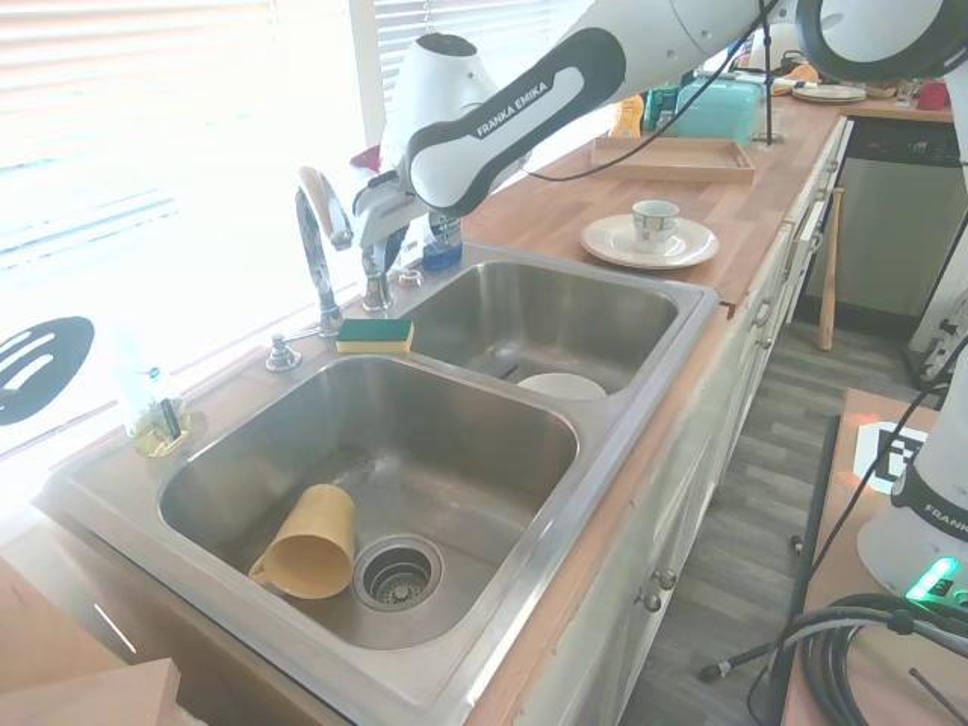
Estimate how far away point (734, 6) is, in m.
0.486
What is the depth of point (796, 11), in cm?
48.7
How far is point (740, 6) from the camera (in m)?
0.486
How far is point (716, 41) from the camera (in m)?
0.516
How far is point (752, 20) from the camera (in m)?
0.500
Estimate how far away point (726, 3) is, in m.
0.485
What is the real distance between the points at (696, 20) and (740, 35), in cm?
4.8
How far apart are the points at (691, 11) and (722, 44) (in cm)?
4.7
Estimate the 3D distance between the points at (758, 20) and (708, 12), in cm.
4.7
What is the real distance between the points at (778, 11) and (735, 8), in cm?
3.8
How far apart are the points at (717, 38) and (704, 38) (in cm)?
1.2
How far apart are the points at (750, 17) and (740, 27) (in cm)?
1.1
